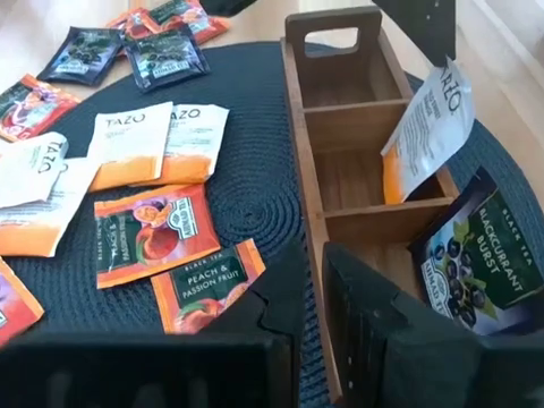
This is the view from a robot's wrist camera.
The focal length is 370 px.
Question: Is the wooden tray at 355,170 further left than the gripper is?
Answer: No.

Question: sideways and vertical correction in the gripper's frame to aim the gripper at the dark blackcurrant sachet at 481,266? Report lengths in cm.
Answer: Right 7.2 centimeters; down 2.3 centimeters.

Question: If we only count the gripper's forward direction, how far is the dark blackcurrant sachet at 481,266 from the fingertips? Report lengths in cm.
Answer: 3.8 centimeters.

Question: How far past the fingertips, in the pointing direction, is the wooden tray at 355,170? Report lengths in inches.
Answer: 5.9 inches.

